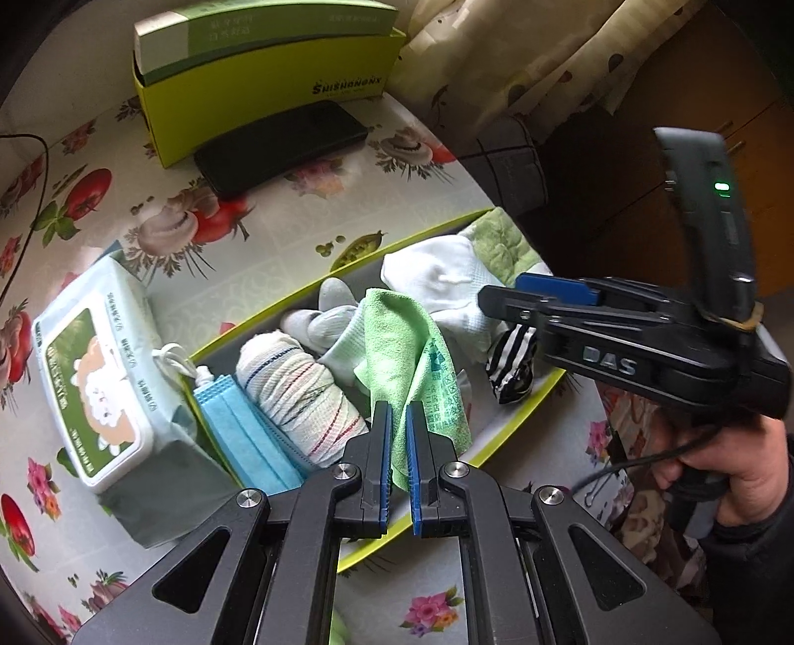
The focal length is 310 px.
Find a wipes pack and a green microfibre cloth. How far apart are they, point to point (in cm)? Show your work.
Wipes pack: pixel (147, 460), depth ~ 10.1 cm
Green microfibre cloth: pixel (406, 366), depth ~ 13.4 cm
Difference in the image plane ~ 13.2 cm
Depth difference = 13.4 - 10.1 = 3.3 cm
Total distance = sqrt(difference in the image plane**2 + depth difference**2) = sqrt(13.2**2 + 3.3**2) = 13.6 cm
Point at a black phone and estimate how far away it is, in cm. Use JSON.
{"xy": [260, 151], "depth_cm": 21.9}
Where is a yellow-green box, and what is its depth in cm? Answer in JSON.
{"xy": [277, 88], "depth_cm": 20.4}
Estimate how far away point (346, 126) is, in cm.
25.5
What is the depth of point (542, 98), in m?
0.52
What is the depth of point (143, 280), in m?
0.17
